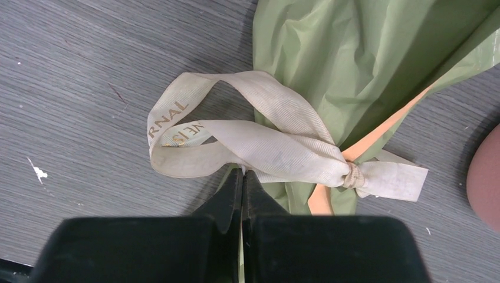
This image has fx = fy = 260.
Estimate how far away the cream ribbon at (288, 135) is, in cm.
14.6
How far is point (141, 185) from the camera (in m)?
0.206
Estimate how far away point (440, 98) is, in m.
0.190
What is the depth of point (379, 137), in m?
0.144
